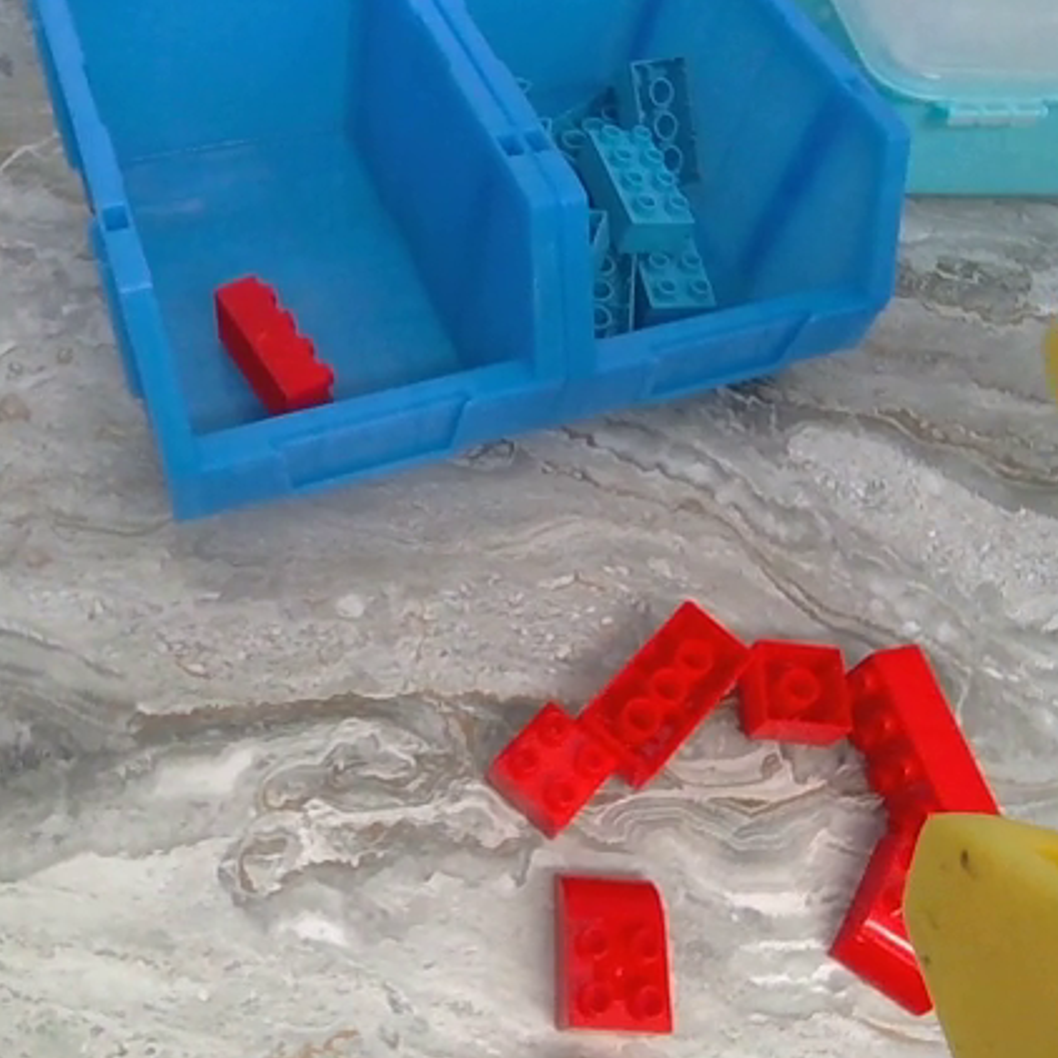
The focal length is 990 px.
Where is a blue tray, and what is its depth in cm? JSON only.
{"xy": [289, 104], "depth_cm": 49.3}
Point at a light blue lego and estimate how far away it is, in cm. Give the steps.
Position in the image: (625, 171)
Opposite edges: (604, 127), (663, 252)
Apparent span = sqrt((663 - 604)**2 + (252 - 127)**2) = 138 px
Real span ~ 6.7 cm
Depth = focal length * real span / apparent span = 990 * 6.7 / 138 = 48.1 cm
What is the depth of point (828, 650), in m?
0.357
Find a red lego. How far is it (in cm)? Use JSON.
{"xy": [261, 337], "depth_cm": 39.7}
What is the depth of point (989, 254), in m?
0.511
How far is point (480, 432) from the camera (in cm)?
38.3
